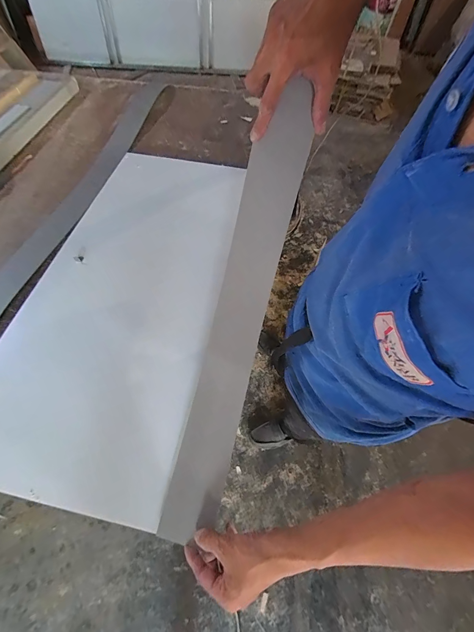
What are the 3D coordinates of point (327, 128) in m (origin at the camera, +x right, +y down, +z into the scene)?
(0.118, -0.245, 0.373)

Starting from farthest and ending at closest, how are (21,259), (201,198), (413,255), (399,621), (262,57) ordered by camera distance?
1. (399,621)
2. (201,198)
3. (21,259)
4. (262,57)
5. (413,255)

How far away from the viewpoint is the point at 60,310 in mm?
596

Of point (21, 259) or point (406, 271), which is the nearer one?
point (406, 271)

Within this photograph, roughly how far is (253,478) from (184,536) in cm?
83.2

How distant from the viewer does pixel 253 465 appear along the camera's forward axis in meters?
1.167

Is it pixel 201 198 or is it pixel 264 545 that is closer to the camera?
pixel 264 545

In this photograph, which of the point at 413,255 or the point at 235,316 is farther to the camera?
the point at 235,316

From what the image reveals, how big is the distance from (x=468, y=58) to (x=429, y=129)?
0.137 ft

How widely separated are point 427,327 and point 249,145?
0.890 metres

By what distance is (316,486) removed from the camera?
1121mm

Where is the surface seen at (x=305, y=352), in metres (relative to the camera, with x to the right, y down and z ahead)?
(0.104, 0.056, 0.433)

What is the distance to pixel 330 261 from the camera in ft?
1.135

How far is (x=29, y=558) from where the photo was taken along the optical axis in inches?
38.88

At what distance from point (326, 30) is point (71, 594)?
1.531 m

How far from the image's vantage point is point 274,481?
113.5cm

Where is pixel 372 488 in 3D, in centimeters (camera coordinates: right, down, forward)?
(53.0, 67.6, 112.0)

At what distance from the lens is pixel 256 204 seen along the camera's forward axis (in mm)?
451

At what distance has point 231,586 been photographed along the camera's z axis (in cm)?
32.9

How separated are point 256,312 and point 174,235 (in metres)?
0.382

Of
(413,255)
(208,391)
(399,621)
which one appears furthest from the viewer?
(399,621)

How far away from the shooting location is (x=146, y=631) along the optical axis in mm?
911

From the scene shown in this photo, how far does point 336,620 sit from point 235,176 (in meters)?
1.440
